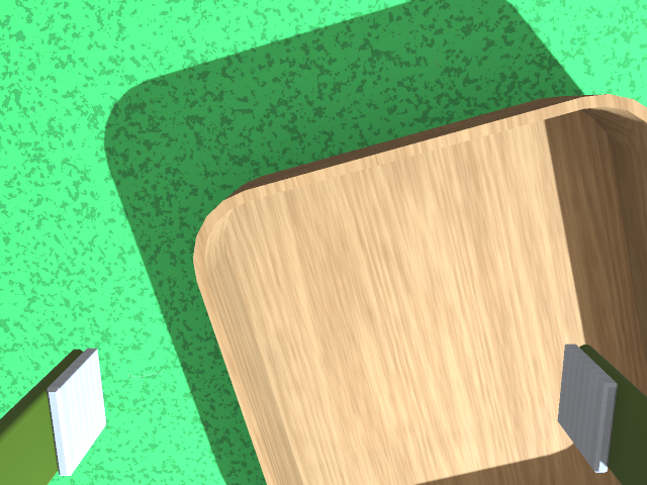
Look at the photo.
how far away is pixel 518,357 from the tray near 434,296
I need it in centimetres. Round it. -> 5
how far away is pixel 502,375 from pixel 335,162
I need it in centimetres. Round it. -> 14
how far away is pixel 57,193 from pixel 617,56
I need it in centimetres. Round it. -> 27
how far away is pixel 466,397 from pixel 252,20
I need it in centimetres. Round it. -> 21
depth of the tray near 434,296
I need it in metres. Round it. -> 0.27
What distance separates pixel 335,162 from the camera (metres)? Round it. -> 0.23
